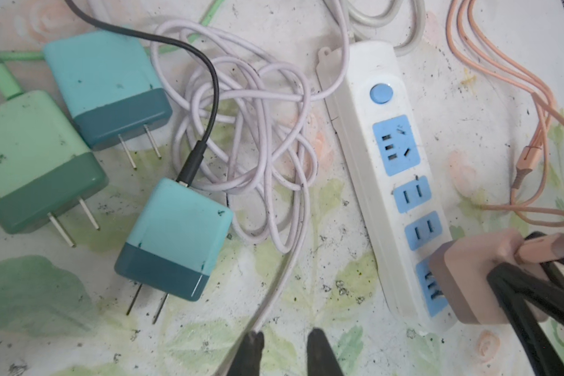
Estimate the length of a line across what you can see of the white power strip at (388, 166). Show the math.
Actual size ≈ 18.5 cm
Edge pixels: (351, 45), (439, 331)
Size in pixels = √((439 - 351)² + (331 - 45)²) = 299 px
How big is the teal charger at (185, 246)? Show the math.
Actual size ≈ 4.0 cm
Edge pixels: (136, 223), (216, 260)
Size in pixels = √((216 - 136)² + (260 - 223)²) = 88 px
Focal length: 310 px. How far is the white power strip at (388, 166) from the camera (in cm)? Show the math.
Distance from the camera = focal length · actual size / size in pixels = 310 · 18.5 / 299 = 19.2 cm
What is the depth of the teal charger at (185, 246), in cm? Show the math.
Distance from the camera = focal length · actual size / size in pixels = 310 · 4.0 / 88 = 14.1 cm
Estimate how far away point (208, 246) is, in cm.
14.8
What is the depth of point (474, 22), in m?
0.311
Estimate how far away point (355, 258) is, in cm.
21.5
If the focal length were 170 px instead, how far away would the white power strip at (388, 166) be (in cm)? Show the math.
Distance from the camera = focal length · actual size / size in pixels = 170 · 18.5 / 299 = 10.5 cm
